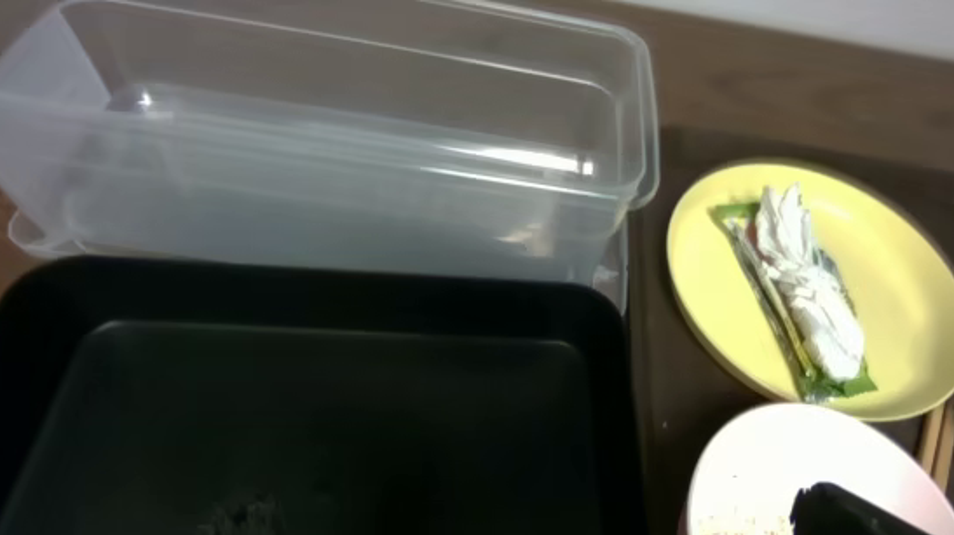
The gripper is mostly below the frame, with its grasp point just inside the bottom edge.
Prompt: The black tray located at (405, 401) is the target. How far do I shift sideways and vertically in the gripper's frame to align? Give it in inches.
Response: 2.5 to the left, 3.4 down

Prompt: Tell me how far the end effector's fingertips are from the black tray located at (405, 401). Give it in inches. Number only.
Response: 7.5

